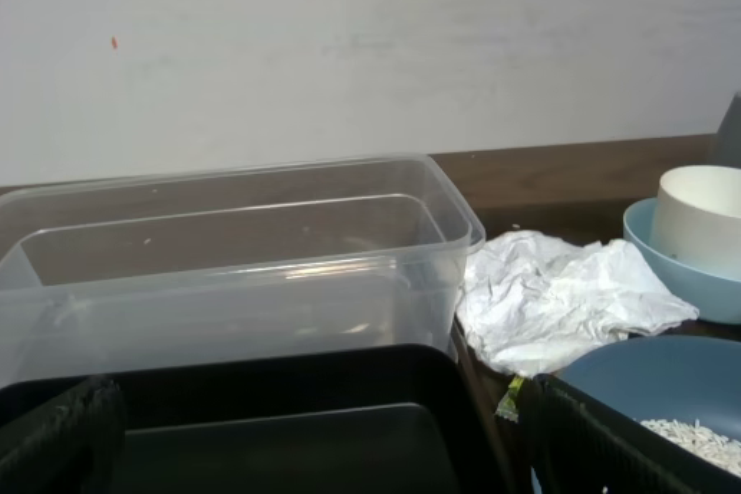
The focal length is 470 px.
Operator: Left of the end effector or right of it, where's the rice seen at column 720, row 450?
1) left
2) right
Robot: 2
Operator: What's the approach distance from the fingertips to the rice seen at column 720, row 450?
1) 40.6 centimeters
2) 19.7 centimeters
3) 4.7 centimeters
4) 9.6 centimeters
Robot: 4
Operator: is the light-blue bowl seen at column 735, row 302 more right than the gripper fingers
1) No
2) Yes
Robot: 2
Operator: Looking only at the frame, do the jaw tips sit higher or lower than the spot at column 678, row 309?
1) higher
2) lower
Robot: 2
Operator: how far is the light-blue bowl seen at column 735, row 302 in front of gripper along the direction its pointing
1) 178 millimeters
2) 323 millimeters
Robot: 1
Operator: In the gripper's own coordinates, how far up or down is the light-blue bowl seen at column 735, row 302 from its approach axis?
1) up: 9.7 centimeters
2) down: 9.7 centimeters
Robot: 2
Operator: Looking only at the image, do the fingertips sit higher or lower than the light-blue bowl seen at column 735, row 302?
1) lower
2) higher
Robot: 1
